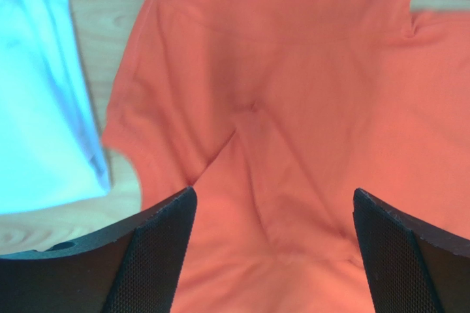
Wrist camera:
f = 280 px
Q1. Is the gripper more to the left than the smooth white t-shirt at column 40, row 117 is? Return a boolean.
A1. False

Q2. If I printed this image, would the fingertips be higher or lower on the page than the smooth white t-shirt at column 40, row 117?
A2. Lower.

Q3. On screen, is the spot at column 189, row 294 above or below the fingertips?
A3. Below.

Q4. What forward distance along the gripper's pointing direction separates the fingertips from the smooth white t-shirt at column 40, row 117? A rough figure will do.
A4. 3 in.

